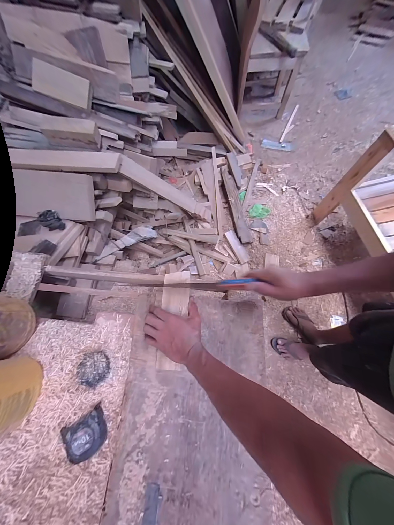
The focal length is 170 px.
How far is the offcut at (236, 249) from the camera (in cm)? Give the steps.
Endpoints: (228, 231), (246, 263)
Actual size ≈ 25.4 cm
Apparent size = √((246 - 228)² + (263 - 231)²) = 37 px
Distance from the camera = focal length · actual size / apparent size = 170 · 25.4 / 37 = 116.7 cm
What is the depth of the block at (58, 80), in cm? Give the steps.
Endpoints: (31, 73), (91, 96)
Actual size ≈ 27.8 cm
Apparent size = √((91 - 31)² + (96 - 73)²) = 64 px
Distance from the camera = focal length · actual size / apparent size = 170 · 27.8 / 64 = 73.8 cm
